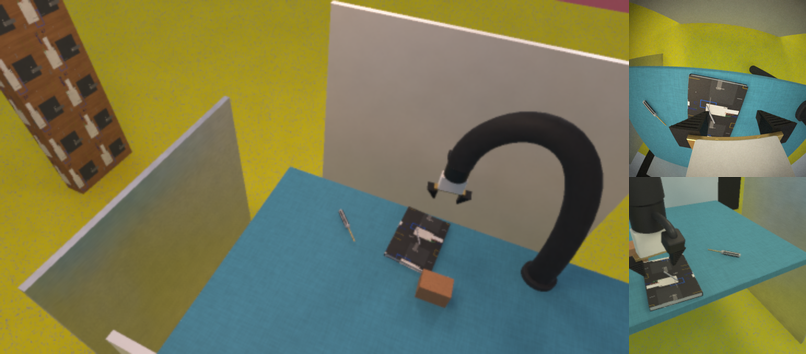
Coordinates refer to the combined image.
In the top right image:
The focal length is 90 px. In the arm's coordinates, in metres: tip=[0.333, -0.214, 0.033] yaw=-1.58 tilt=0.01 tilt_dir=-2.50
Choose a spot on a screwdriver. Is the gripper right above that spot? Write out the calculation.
Screwdriver: at (651, 109)
Going straight down, the gripper lands at: (729, 86)
Offset right in the picture ≈ -0.269 m
Offset up in the picture ≈ -0.087 m
Picture right, in the arm's axes = (cos(yaw), sin(yaw)) = (cos(-1.58), sin(-1.58)) = (-0.009, -1.000)
Picture up, in the arm's axes = (-sin(yaw), cos(yaw)) = (1.000, -0.009)
Move = offset right × picture right + offset up × picture up = -0.269 × (-0.009, -1.000) + (-0.087) × (1.000, -0.009) = (-0.085, 0.270) m
Target = tip + move = (0.333, -0.214) + (-0.085, 0.270) = (0.248, 0.056) m
Length of the move = √((-0.085)² + 0.270²) = 0.283 m
Lined up (within 0.02 m)? 0.283 ≥ 0.02, so no
